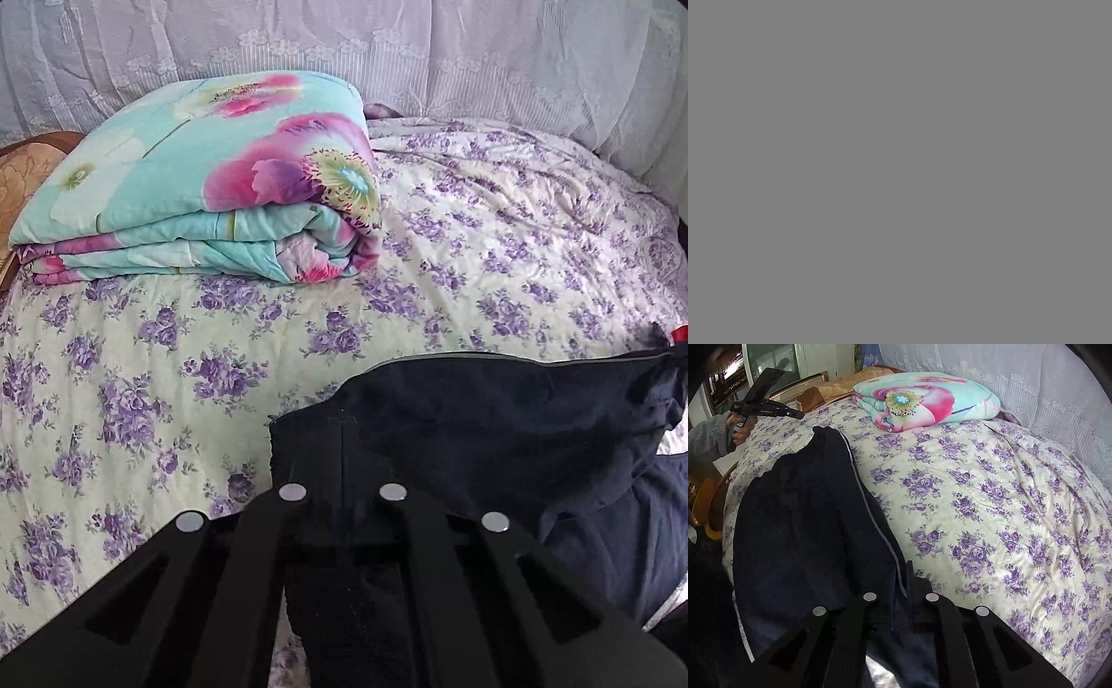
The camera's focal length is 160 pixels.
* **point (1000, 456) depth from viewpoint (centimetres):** 36
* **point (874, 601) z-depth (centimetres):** 8
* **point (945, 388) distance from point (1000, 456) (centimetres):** 26
